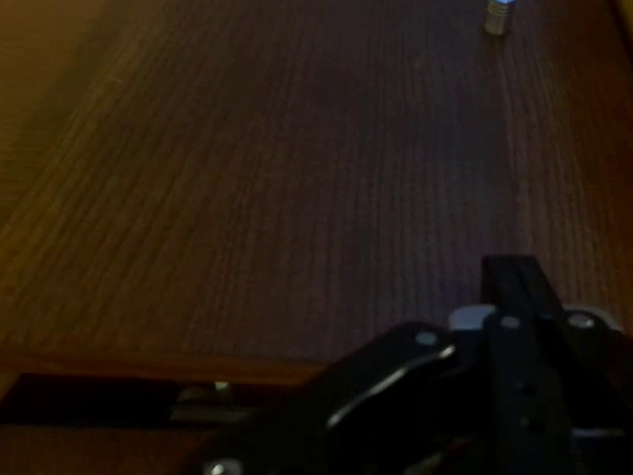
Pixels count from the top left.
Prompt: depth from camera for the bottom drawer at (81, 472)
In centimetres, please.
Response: 19.7 cm or so.

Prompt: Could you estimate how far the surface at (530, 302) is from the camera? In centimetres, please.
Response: The surface at (530, 302) sits about 13.1 cm away.

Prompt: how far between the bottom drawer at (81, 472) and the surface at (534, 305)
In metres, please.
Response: Best guess: 0.148 m.

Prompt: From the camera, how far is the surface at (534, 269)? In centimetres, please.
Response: Roughly 14.9 cm.

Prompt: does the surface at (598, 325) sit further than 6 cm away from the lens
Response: yes

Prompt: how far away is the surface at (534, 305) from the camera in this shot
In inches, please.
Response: Maybe 5.1 in.

